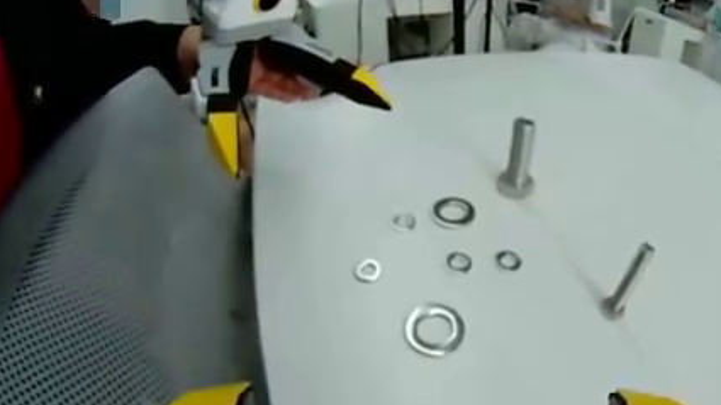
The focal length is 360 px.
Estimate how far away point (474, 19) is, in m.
1.82
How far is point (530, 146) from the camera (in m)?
0.28
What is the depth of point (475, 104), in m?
0.46
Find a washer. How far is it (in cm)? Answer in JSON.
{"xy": [428, 310], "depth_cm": 22.4}
